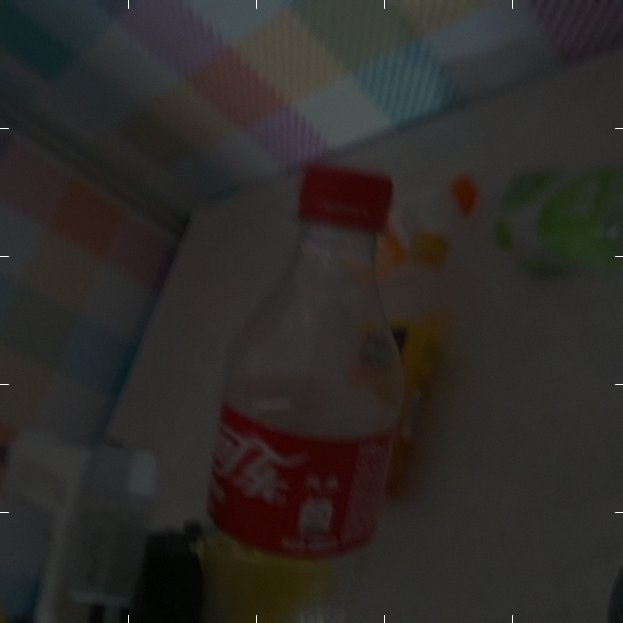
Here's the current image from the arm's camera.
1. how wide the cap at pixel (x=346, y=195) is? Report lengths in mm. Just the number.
19
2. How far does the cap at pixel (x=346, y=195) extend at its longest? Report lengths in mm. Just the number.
29
